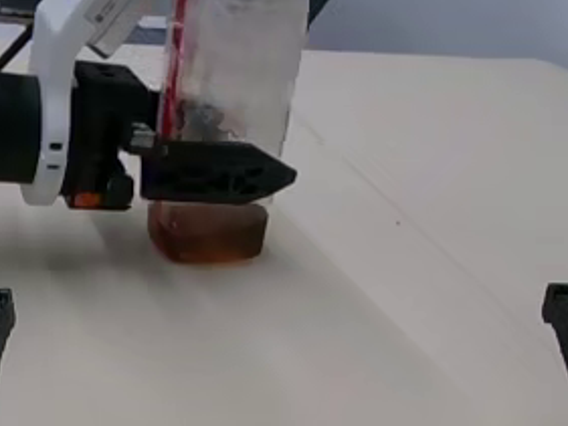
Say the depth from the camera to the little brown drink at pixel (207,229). 40.9 cm
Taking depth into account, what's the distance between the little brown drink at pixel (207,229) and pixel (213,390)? 10.6 cm
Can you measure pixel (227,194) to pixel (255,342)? 7.5 cm
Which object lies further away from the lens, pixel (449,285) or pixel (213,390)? pixel (449,285)
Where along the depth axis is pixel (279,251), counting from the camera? 44.5 cm
